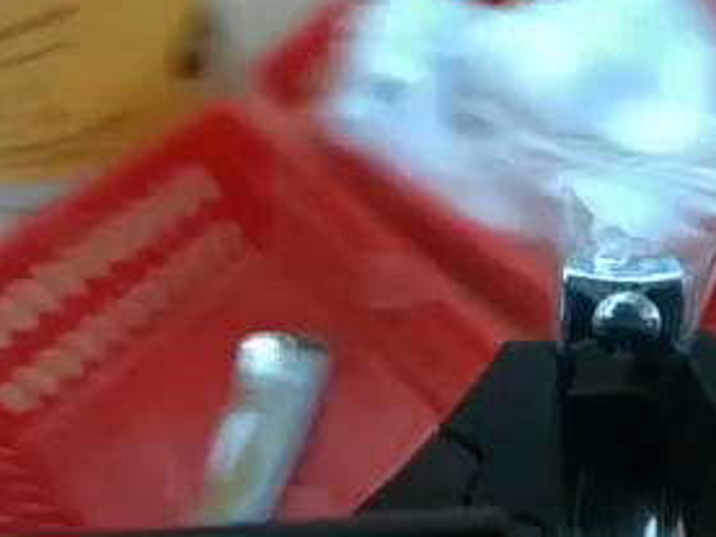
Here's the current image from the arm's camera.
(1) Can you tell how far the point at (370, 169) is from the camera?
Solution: Approximately 22.3 cm
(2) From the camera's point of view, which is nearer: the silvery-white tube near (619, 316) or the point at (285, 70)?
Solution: The silvery-white tube near (619, 316)
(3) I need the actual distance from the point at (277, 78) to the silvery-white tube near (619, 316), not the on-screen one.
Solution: Approximately 17.0 cm
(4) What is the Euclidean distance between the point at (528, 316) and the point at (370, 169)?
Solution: Approximately 5.6 cm
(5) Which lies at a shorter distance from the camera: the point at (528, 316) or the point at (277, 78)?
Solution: The point at (528, 316)
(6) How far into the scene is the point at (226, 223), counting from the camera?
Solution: Approximately 26.3 cm
